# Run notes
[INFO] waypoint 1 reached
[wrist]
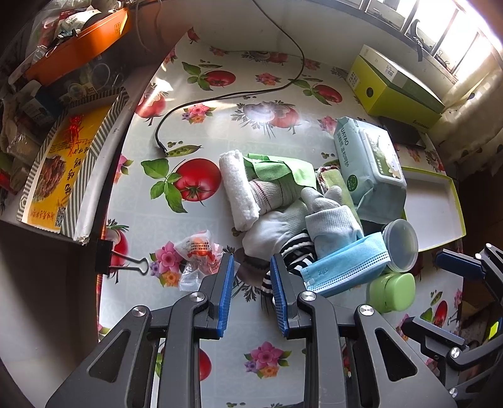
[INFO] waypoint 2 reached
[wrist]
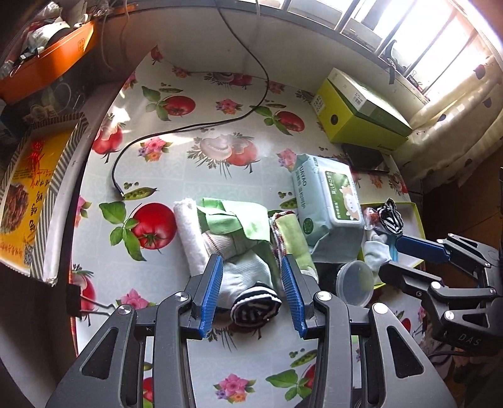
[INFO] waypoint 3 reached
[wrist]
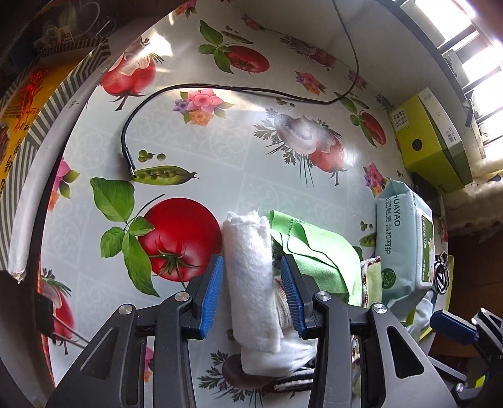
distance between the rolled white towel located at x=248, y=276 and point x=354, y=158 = 21.1 centimeters
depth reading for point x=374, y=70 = 26.4 centimeters
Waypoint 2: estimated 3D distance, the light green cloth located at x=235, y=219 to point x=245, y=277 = 6.8 centimeters
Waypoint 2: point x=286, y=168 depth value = 33.6 centimeters
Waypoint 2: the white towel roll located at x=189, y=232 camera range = 21.7 centimeters
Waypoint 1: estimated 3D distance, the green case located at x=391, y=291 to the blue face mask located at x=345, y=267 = 10.3 centimeters
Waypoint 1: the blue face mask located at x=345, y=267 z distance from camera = 14.9 centimeters
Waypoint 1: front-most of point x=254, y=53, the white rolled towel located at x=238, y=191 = the white rolled towel located at x=238, y=191
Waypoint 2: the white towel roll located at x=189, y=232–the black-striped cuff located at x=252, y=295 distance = 10.2 centimeters
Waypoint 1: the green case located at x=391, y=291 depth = 17.2 centimeters
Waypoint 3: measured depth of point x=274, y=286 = 12.1 centimeters
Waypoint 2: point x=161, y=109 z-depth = 31.8 centimeters
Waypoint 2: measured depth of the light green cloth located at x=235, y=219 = 22.0 centimeters
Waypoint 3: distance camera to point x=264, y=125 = 19.1 centimeters
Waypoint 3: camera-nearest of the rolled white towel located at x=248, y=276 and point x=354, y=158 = the rolled white towel located at x=248, y=276
